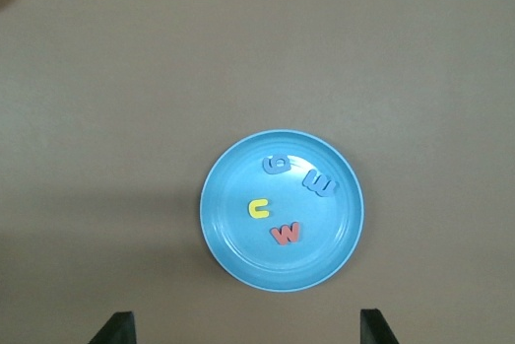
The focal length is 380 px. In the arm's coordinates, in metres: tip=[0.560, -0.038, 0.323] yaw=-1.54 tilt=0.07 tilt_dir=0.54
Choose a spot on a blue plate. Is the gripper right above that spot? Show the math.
Blue plate: pixel (282, 206)
Spot straight below the gripper: (272, 210)
Gap right in the image ≈ 0.012 m
Gap up in the image ≈ 0.005 m
Image right, in the arm's axes = (cos(yaw), sin(yaw)) = (cos(-1.54), sin(-1.54)) = (0.031, -1.000)
Image up, in the arm's axes = (-sin(yaw), cos(yaw)) = (1.000, 0.031)
Move = gap right * image right + gap up * image up = 0.012 * (0.031, -1.000) + 0.005 * (1.000, 0.031) = (0.005, -0.012) m
Goal = tip + move = (0.560, -0.038) + (0.005, -0.012) = (0.565, -0.050) m
Length of the move = sqrt(0.005^2 + (-0.012)^2) = 0.013 m
Lined up (within 0.02 m)? 0.013 < 0.02, so yes
